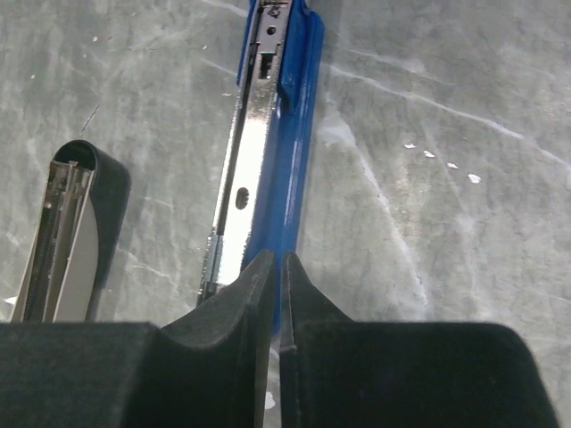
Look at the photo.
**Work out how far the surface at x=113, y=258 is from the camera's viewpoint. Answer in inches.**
approximately 7.7 inches

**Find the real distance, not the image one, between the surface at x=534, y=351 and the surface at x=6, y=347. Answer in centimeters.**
approximately 16.8 centimeters

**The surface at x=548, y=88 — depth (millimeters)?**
approximately 155 millimeters

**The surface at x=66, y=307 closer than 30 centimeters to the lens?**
yes

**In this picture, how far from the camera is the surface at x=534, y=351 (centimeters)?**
approximately 14.5 centimeters

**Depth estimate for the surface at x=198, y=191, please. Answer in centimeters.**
approximately 18.8 centimeters

